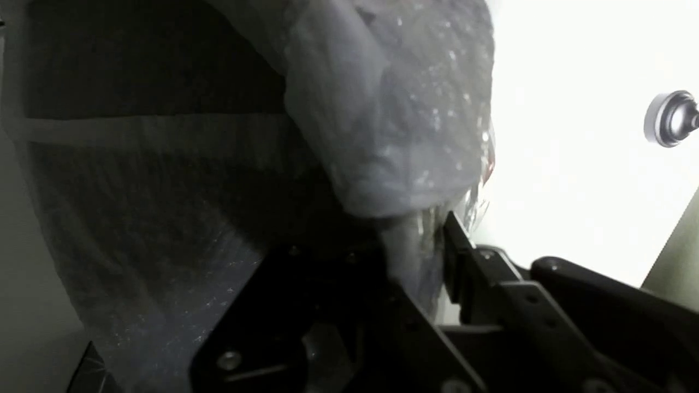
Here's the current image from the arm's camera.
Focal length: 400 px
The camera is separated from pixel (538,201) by 0.57 m.
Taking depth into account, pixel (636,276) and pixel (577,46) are 0.42 m apart.
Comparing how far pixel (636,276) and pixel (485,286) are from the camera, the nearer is pixel (485,286).
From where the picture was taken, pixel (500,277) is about 0.11 m away.
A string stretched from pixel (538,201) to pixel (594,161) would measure 0.11 m.
